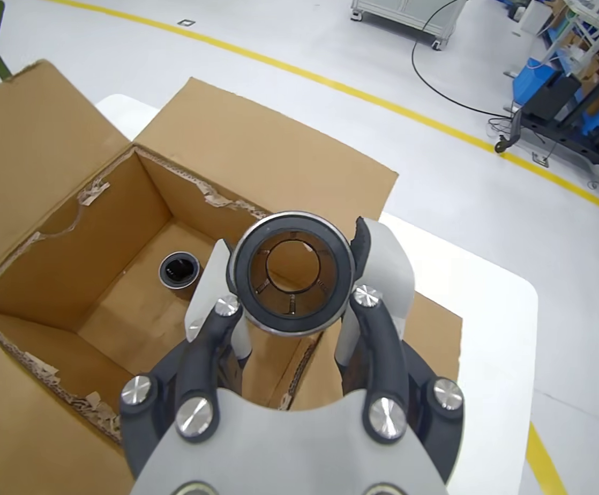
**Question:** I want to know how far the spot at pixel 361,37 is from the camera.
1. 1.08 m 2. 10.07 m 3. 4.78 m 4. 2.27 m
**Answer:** 4. 2.27 m

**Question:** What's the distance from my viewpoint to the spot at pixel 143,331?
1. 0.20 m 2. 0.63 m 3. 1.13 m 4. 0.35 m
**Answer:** 4. 0.35 m

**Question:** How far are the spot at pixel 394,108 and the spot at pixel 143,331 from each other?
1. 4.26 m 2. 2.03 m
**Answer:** 2. 2.03 m

